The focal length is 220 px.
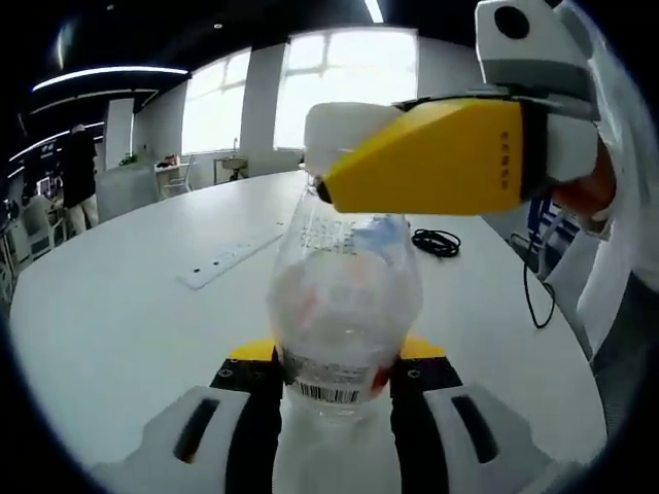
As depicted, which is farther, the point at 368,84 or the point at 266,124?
the point at 266,124

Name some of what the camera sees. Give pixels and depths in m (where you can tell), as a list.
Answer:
- power strip [229, 259]: 0.310 m
- white table [124, 309]
- clear bottle [342, 309]

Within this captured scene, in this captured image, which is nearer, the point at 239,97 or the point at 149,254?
the point at 149,254

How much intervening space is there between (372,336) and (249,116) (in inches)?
132.75

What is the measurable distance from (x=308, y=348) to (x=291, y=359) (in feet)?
0.044

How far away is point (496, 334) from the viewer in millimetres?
197

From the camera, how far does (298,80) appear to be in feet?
7.264

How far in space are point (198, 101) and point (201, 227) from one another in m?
4.180

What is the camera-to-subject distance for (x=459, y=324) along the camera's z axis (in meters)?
0.219

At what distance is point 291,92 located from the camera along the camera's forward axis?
2301 millimetres

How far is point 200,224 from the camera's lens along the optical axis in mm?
429

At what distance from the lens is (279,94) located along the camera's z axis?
2312 millimetres

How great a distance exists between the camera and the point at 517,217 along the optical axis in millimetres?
1889

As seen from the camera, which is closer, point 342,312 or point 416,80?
point 342,312

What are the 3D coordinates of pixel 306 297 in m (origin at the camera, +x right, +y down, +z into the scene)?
(-0.009, 0.017, 0.067)

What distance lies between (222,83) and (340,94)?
7.129 ft

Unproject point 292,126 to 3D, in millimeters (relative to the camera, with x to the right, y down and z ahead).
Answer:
(-564, -1546, 2490)

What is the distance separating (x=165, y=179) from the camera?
2.343m
